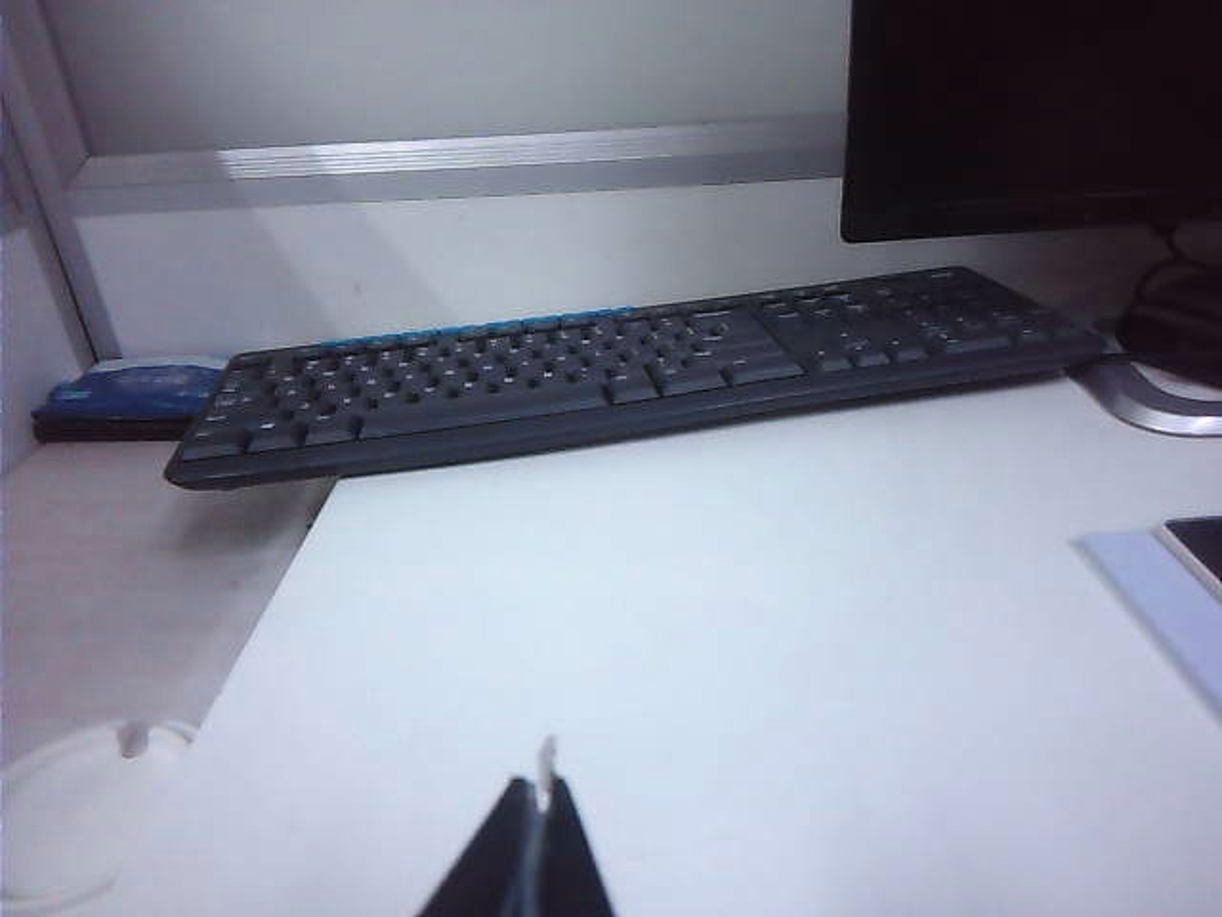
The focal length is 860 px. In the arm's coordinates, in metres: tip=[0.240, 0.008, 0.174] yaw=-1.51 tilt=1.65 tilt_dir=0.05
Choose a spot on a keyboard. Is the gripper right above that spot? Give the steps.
Keyboard: pixel (631, 365)
Where the gripper would land: below the picture
Gap right in the picture ≈ 0.007 m
Gap up in the picture ≈ 0.337 m
Picture right, in the arm's axes = (cos(yaw), sin(yaw)) = (cos(-1.51), sin(-1.51)) = (0.061, -0.998)
Picture up, in the arm's axes = (-sin(yaw), cos(yaw)) = (0.998, 0.061)
Move = gap right · picture right + gap up · picture up = 0.007 · (0.061, -0.998) + 0.337 · (0.998, 0.061) = (0.337, 0.014) m
Target = tip + move = (0.240, 0.008) + (0.337, 0.014) = (0.577, 0.022) m
Distance to move = √(0.337² + 0.014²) = 0.337 m
Lined up (within 0.02 m)? 0.337 ≥ 0.02, so no
